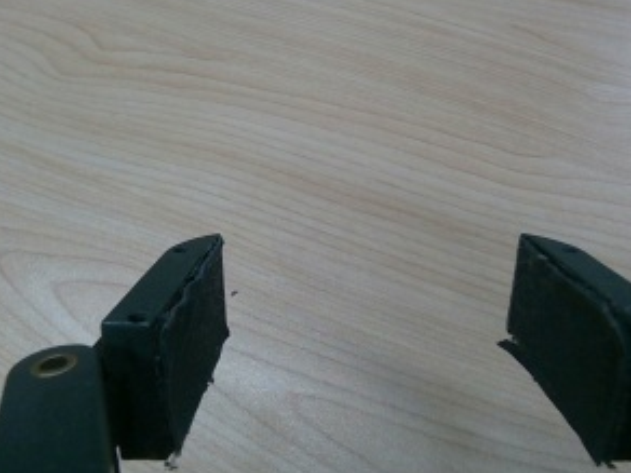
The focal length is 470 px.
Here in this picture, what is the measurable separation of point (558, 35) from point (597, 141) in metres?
0.08

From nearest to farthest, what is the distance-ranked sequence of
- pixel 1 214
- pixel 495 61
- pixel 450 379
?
1. pixel 450 379
2. pixel 1 214
3. pixel 495 61

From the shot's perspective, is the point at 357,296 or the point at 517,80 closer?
the point at 357,296

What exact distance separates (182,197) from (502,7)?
20.6 cm

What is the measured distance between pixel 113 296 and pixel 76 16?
0.623 ft

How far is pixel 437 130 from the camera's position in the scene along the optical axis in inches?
7.84

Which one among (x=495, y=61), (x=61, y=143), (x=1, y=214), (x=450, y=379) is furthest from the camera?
(x=495, y=61)

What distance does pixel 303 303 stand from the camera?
153mm

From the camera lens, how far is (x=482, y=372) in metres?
0.14

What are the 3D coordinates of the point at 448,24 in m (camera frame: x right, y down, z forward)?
(0.071, -0.113, 0.248)

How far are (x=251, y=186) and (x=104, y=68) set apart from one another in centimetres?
11.3

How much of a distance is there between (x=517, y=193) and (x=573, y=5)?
153 mm

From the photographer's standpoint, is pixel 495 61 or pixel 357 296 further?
pixel 495 61

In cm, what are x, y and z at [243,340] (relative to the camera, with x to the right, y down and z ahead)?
(-2.2, 3.2, 14.6)

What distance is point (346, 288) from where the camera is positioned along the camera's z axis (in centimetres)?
15.6

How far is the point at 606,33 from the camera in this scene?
0.785ft

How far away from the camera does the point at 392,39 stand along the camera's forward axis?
240 mm

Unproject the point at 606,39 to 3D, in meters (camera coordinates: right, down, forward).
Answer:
(0.150, -0.101, 0.236)

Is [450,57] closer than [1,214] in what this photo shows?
No

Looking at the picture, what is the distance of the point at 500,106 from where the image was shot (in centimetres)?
20.7

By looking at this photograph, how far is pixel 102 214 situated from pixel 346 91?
118mm

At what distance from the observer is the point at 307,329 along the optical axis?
0.15m

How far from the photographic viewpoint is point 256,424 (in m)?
0.13
